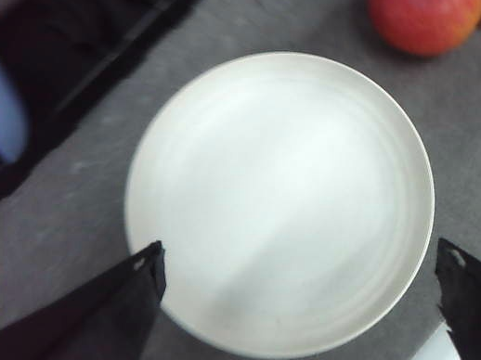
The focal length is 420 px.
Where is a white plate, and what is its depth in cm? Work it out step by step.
Position in the image: (280, 177)
Endpoints: (208, 72), (355, 336)
Size in the image = √((355 − 208)² + (336 − 72)²) = 302 px
Real size ≈ 19.2 cm
Distance = focal length × real size / size in the image = 420 × 19.2 / 302 = 26.7 cm
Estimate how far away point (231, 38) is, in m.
0.310
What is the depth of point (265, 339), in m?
0.261
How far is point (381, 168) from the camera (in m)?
0.278
